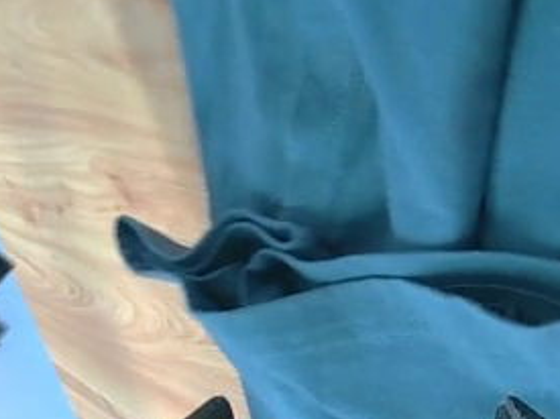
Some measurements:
Compare the spot at pixel (x=60, y=196) with the spot at pixel (x=424, y=228): which one is closer to the camera?
(a) the spot at pixel (x=424, y=228)
(b) the spot at pixel (x=60, y=196)
Answer: (a) the spot at pixel (x=424, y=228)
Can you tell me whether the spot at pixel (x=123, y=64) or the spot at pixel (x=449, y=375) is closer to the camera?
(a) the spot at pixel (x=123, y=64)
(b) the spot at pixel (x=449, y=375)
Answer: (b) the spot at pixel (x=449, y=375)
Find the depth of the spot at pixel (x=446, y=173).
(a) 42.5 cm
(b) 20.9 cm
(c) 29.8 cm
Answer: (b) 20.9 cm
Can you tell how far the spot at pixel (x=383, y=352) is from the camera?
(a) 24.6 cm
(b) 17.5 cm
(c) 34.6 cm
Answer: (a) 24.6 cm
Is the spot at pixel (x=520, y=175) nearer than 38 cm to the camera or not?
(a) No
(b) Yes
Answer: (b) Yes
